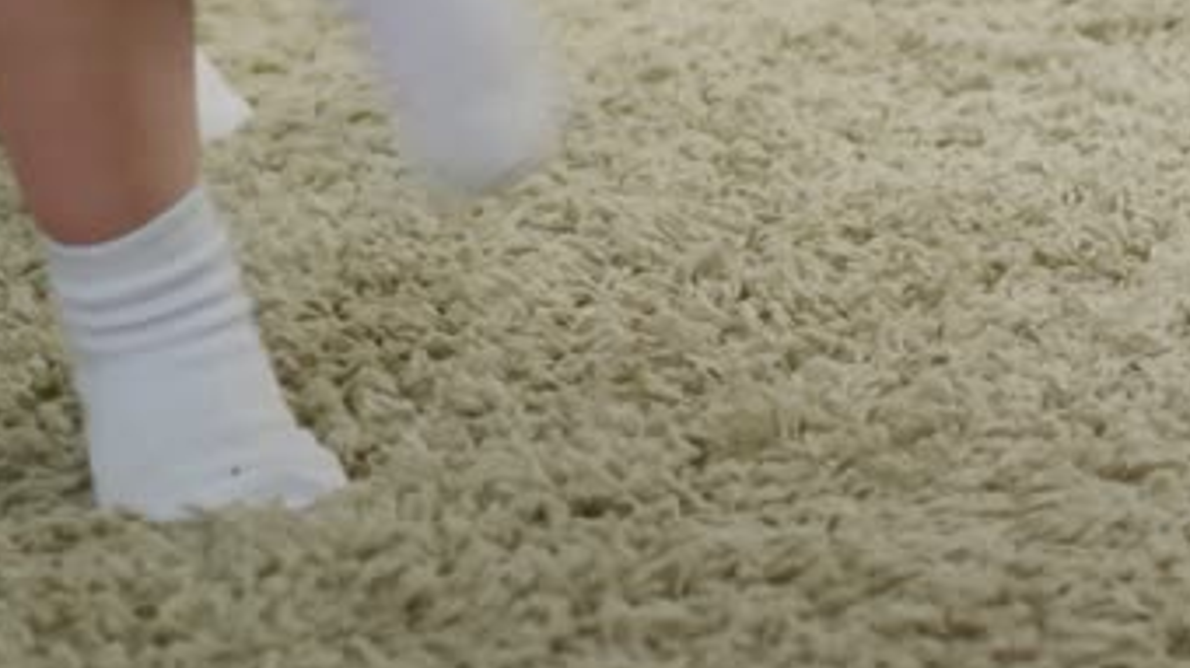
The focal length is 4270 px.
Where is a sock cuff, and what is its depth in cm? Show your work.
Location: (148, 281)
Edge pixels: (61, 306), (232, 257)
Size in the image = √((232 - 61)² + (306 - 257)²) = 178 px
Actual size ≈ 5.6 cm
Depth = focal length · actual size / size in the image = 4270 · 5.6 / 178 = 134.3 cm
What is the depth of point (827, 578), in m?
1.30
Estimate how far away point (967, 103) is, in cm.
180.0
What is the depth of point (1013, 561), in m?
1.30
